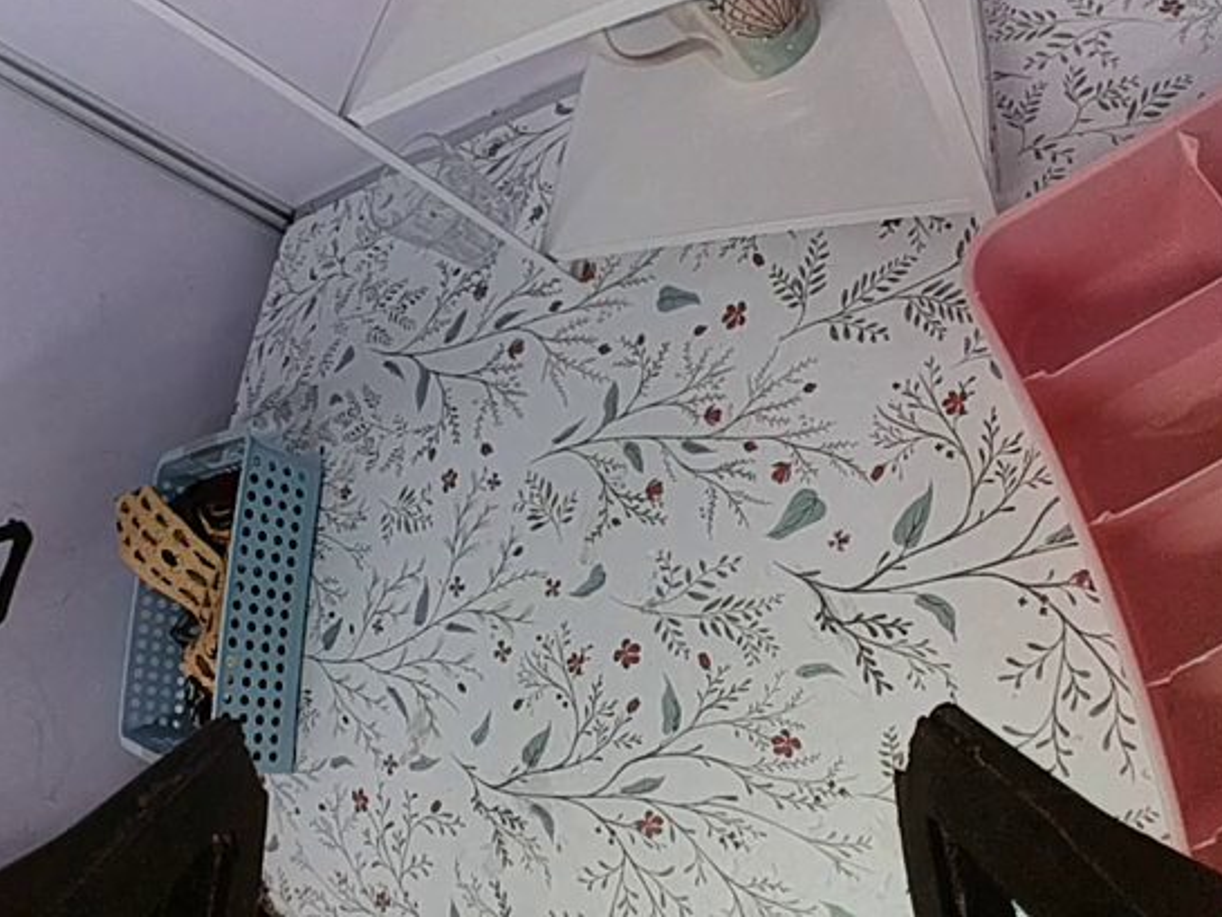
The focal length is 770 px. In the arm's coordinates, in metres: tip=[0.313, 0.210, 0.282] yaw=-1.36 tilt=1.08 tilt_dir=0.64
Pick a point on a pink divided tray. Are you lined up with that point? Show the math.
Pink divided tray: pixel (1131, 301)
Spot straight below the gripper: (964, 715)
Gap right in the picture ≈ 0.119 m
Gap up in the picture ≈ 0.162 m
Picture right, in the arm's axes = (cos(yaw), sin(yaw)) = (cos(-1.36), sin(-1.36)) = (0.209, -0.978)
Picture up, in the arm's axes = (-sin(yaw), cos(yaw)) = (0.978, 0.209)
Move = gap right × picture right + gap up × picture up = 0.119 × (0.209, -0.978) + 0.162 × (0.978, 0.209) = (0.183, -0.083) m
Goal = tip + move = (0.313, 0.210) + (0.183, -0.083) = (0.496, 0.127) m
Length of the move = √(0.183² + (-0.083)²) = 0.201 m
Lined up (within 0.02 m)? 0.201 ≥ 0.02, so no
